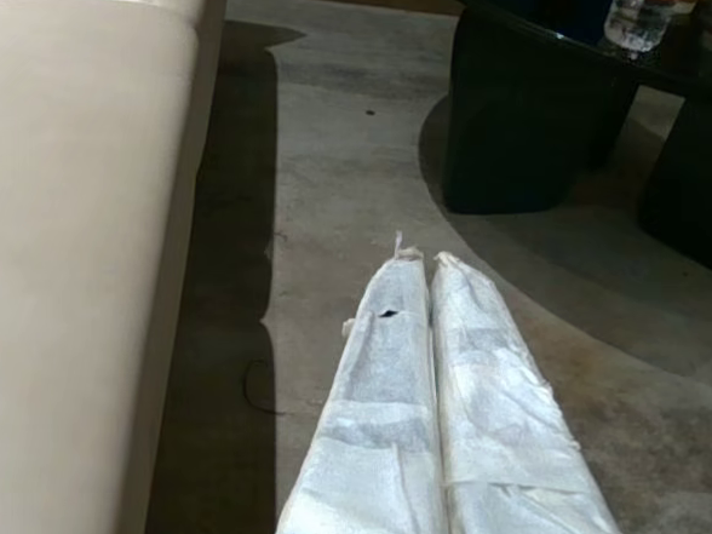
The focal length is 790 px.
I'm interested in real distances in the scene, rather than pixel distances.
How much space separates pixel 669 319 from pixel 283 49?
1.04m

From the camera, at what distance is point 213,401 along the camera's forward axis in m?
0.97

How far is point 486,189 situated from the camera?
4.437 ft

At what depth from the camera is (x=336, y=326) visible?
1.11 metres

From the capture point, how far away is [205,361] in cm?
101.5

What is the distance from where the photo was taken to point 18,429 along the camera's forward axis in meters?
0.38

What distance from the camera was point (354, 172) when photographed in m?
1.44

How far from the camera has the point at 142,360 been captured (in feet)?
1.45

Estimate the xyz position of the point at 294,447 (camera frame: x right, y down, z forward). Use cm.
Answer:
(-7.4, 21.9, 93.0)

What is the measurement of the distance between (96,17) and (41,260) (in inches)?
15.36

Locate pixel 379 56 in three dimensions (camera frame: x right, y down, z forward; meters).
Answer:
(0.054, -0.482, 1.857)

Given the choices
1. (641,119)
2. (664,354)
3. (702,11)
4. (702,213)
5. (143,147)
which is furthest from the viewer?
(641,119)

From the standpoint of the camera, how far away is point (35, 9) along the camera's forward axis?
0.76 metres

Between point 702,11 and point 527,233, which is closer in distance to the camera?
point 702,11

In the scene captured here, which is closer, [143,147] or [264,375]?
[143,147]

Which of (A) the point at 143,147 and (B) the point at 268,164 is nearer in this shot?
(A) the point at 143,147

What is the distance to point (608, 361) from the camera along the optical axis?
1.14m

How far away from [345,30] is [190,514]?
1.40 meters

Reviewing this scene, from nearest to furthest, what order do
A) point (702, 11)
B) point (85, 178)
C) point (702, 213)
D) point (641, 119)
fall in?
point (85, 178)
point (702, 11)
point (702, 213)
point (641, 119)

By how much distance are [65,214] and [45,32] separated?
0.956 ft

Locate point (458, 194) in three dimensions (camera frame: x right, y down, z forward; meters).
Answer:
(0.174, -0.120, 1.354)

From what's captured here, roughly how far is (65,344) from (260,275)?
74.7 centimetres

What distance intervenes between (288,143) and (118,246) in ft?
3.33
